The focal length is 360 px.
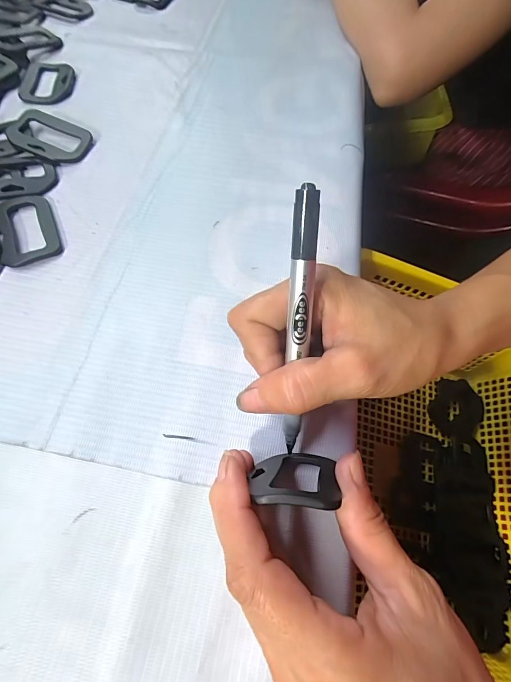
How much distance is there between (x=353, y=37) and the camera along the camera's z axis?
0.374m

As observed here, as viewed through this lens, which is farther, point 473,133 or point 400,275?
point 473,133

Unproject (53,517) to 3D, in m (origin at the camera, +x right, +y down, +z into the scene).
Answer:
(-0.099, 0.086, 0.174)

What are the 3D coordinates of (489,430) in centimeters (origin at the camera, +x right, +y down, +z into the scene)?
(23.8, 9.1, 36.2)

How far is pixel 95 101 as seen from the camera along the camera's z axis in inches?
12.37

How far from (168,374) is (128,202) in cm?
14.4

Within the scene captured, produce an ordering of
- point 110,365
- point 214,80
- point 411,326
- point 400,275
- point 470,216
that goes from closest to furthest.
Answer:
point 411,326 → point 110,365 → point 400,275 → point 214,80 → point 470,216

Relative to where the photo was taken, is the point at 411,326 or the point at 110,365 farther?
the point at 110,365

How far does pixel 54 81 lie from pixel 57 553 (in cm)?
38.4

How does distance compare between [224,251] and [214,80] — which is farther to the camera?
[214,80]

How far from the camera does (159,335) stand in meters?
0.221

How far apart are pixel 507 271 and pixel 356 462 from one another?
14.2cm

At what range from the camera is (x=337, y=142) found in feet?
0.998

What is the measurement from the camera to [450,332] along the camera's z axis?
0.544 ft

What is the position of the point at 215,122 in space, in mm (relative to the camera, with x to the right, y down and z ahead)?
(-35, -191, 311)

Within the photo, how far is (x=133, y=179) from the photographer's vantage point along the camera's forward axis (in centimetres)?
28.2

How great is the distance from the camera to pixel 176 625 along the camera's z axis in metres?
0.158

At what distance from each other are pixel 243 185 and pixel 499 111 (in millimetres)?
527

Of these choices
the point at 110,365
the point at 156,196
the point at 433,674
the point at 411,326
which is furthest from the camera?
the point at 156,196

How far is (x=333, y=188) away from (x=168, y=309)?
161 mm

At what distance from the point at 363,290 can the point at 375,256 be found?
0.513 ft

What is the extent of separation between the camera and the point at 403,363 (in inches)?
5.93

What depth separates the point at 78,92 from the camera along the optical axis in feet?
1.048
